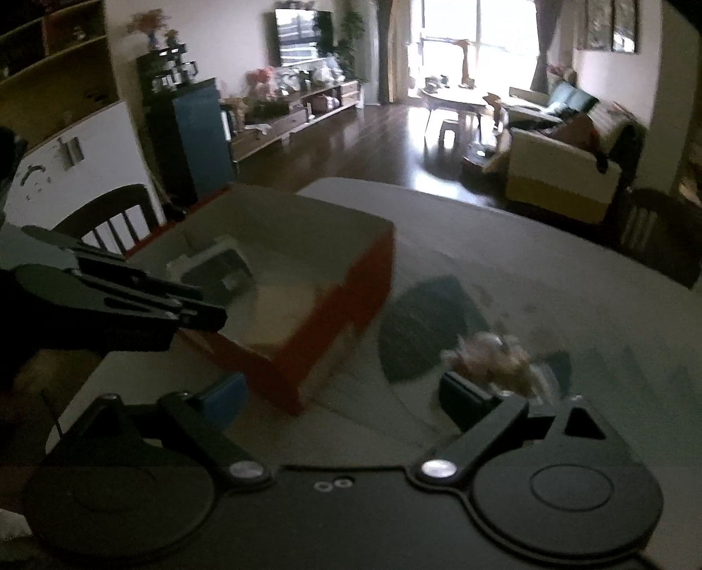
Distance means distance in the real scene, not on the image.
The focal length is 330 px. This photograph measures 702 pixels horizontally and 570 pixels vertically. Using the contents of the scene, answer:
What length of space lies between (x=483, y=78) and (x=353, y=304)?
474.7 cm

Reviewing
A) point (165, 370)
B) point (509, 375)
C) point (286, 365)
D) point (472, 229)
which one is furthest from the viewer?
point (472, 229)

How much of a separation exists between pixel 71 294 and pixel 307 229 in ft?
1.163

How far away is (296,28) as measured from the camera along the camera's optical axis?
262.6cm

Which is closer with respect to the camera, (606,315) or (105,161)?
(606,315)

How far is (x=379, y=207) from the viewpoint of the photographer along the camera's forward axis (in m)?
0.581

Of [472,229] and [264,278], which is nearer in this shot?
[264,278]

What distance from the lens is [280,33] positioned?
247.1cm

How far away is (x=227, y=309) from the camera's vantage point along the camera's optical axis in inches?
16.29

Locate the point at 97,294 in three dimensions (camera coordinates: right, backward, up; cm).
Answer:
(-10.4, -10.9, 0.3)

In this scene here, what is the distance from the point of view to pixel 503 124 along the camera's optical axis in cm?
220.9

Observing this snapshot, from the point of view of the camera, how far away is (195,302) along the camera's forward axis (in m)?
0.189

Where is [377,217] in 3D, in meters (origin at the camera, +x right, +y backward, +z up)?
(0.036, -0.355, 0.093)

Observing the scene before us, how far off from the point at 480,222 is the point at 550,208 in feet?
4.930

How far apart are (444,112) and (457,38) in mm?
1201

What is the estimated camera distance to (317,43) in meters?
3.023

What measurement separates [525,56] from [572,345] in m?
4.674

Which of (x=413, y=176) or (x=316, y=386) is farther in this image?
(x=413, y=176)

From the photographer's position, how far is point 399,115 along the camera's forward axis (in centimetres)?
367.7

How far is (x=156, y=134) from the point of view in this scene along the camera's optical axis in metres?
1.839

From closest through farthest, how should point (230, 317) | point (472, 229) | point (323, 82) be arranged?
point (230, 317), point (472, 229), point (323, 82)

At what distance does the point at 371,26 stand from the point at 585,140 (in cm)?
346.0

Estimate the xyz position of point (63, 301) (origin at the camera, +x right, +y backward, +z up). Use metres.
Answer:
(-0.104, -0.088, 0.000)
